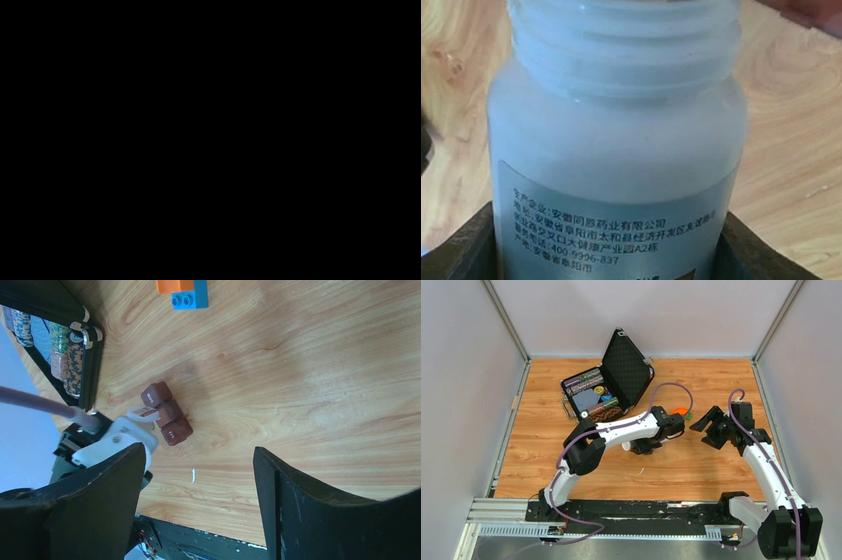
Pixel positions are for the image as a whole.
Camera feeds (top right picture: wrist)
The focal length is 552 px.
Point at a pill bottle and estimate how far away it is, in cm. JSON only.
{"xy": [611, 129], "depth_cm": 8.6}
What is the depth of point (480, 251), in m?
0.106
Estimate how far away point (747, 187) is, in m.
0.234
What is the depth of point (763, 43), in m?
0.165
